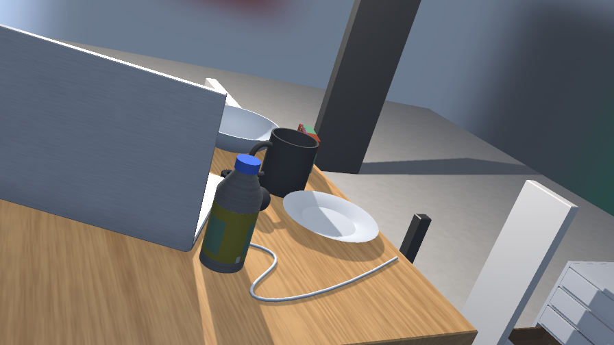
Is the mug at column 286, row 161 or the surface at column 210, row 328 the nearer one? the surface at column 210, row 328
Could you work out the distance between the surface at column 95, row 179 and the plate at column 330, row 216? approximately 39.3 cm
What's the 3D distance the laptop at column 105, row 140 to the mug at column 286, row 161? approximately 33.8 cm
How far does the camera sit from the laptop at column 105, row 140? approximately 59.6 cm
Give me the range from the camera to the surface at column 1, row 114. approximately 59.2 cm
